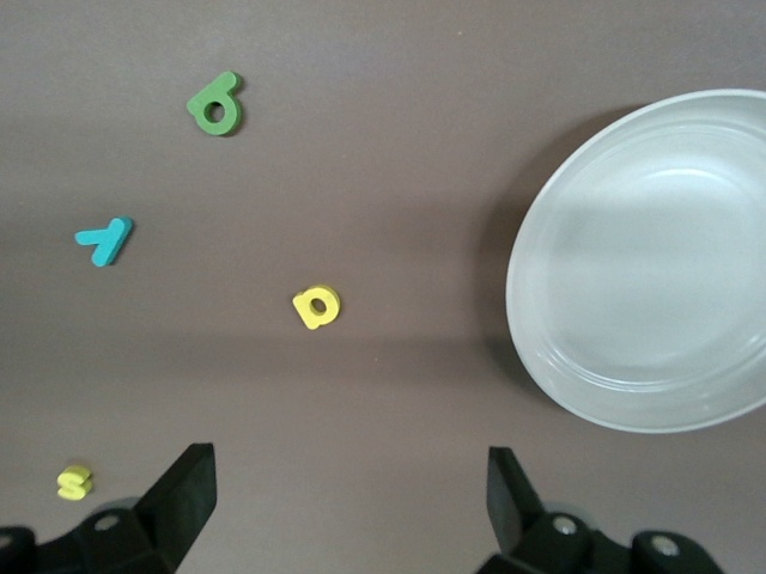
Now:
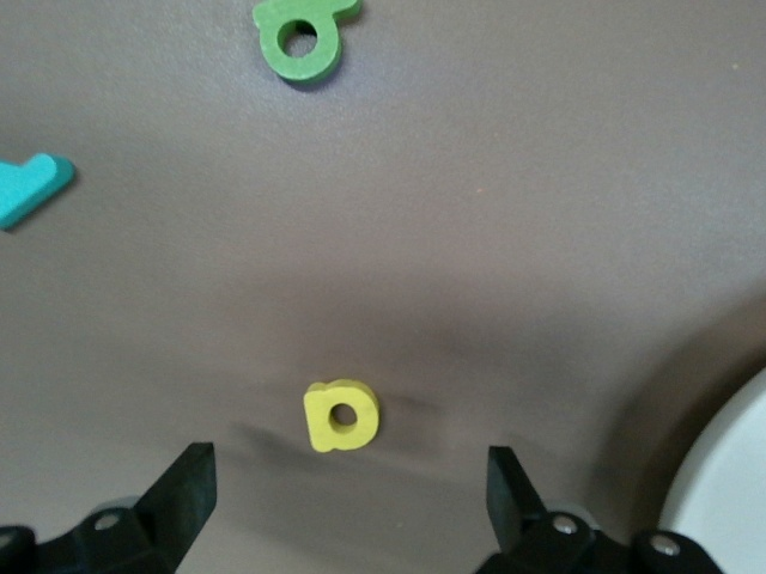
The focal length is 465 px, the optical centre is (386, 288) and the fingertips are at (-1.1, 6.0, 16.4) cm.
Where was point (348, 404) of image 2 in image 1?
[318, 298]
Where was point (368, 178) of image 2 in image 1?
[283, 170]
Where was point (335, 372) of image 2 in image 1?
[305, 282]
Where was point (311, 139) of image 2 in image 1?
[244, 160]
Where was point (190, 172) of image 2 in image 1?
[189, 201]
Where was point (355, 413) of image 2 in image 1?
[323, 301]
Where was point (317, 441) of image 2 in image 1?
[309, 323]
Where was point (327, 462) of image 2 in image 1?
[319, 334]
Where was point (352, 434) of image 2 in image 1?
[326, 314]
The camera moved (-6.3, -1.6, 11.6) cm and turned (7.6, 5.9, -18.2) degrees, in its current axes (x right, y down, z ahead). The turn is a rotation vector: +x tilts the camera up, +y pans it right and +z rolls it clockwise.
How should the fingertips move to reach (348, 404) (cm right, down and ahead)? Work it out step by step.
Same point in image 1: (318, 298)
Lens distortion: small
With the camera's turn undone = (318, 298) rotated by (-7.6, -5.9, 18.2) degrees = (258, 330)
Parallax in x = 258 − 348 = -90 px
Pixels from centre = 258 − 386 = -128 px
Depth = (focal length × move right − pixels from centre × move ahead) ÷ parallax = (465 × (-6.3) − (-128) × 11.6) ÷ (-90) = (-2929.5 − (-1484.8)) ÷ (-90) = -1444.7 ÷ (-90) = 16.1 cm
Right of the camera = (x − centre x) × depth ÷ focal length = (348 − 386) × 16.1 ÷ 465 = -1.3 cm
Down from the camera = (y − centre y) × depth ÷ focal length = (404 − 288) × 16.1 ÷ 465 = 4.0 cm
From the fingertips = (right, down, depth) − fingertips = (-1.3, 4.0, 16.1) − (-1.1, 6.0, 16.4) = (-0.2, -2.0, -0.3) cm
Between the fingers? no
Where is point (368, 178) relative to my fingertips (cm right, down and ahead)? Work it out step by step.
Same point in image 1: (283, 170)
Lens distortion: small
With the camera's turn undone = (283, 170) rotated by (-7.6, -5.9, 18.2) degrees = (269, 198)
Parallax in x = 269 − 368 = -99 px
Pixels from centre = 269 − 386 = -117 px
Depth = (focal length × move right − pixels from centre × move ahead) ÷ parallax = (465 × (-6.3) − (-117) × 11.6) ÷ (-99) = (-2929.5 − (-1357.2)) ÷ (-99) = -1572.3 ÷ (-99) = 15.9 cm
Right of the camera = (x − centre x) × depth ÷ focal length = (368 − 386) × 15.9 ÷ 465 = -0.6 cm
Down from the camera = (y − centre y) × depth ÷ focal length = (178 − 288) × 15.9 ÷ 465 = -3.8 cm
From the fingertips = (right, down, depth) − fingertips = (-0.6, -3.8, 15.9) − (-1.1, 6.0, 16.4) = (0.5, -9.8, -0.5) cm
Between the fingers? no
